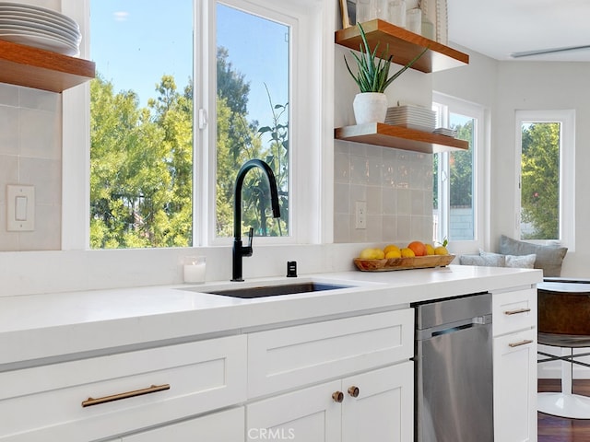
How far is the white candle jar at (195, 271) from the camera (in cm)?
192.0
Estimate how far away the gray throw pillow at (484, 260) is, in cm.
434.0
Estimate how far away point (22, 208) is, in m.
1.595
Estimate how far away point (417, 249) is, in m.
2.695
